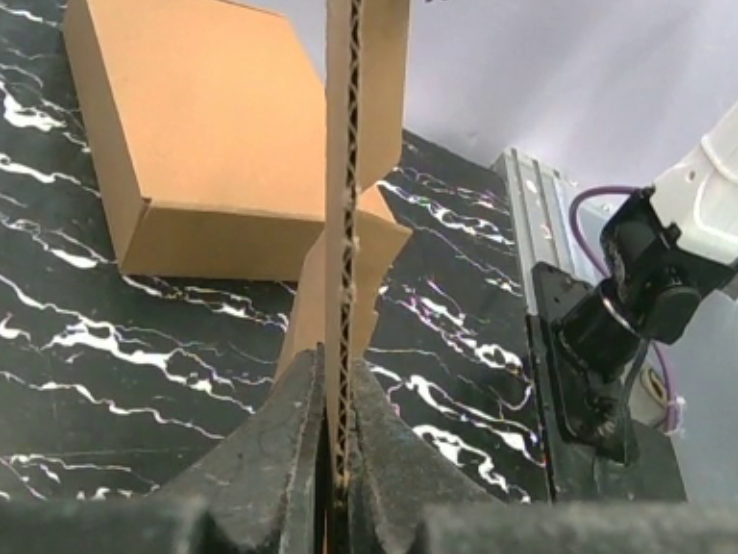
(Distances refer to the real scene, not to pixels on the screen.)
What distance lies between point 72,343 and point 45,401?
4.1 centimetres

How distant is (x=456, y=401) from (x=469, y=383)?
2.4 cm

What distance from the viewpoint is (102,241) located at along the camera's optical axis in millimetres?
464

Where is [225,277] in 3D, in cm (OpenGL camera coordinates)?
(-9.4, -0.1, -49.1)

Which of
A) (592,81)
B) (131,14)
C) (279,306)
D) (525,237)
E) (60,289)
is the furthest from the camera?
(592,81)

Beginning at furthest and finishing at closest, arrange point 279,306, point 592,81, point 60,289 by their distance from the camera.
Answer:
point 592,81
point 279,306
point 60,289

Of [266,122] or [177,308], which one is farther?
[266,122]

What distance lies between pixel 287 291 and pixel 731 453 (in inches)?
16.43

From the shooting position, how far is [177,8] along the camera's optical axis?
57.5cm

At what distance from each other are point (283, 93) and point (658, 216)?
0.29m

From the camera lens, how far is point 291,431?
0.332 ft

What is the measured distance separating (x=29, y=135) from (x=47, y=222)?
8.1 centimetres

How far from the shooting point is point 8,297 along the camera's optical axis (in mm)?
403

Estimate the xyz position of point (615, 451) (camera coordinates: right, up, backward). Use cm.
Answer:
(18.4, -13.0, -56.7)

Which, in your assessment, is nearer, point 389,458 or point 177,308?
point 389,458

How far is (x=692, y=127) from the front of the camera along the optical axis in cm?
83.5

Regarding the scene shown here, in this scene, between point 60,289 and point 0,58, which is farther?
point 0,58

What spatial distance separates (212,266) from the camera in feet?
1.57

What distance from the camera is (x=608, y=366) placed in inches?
23.87

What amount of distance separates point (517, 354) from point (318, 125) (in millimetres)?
236

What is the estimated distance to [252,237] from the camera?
472mm

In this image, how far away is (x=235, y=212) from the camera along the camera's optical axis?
1.474ft

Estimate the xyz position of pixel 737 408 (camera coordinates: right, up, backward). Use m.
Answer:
(0.344, -0.123, -0.714)
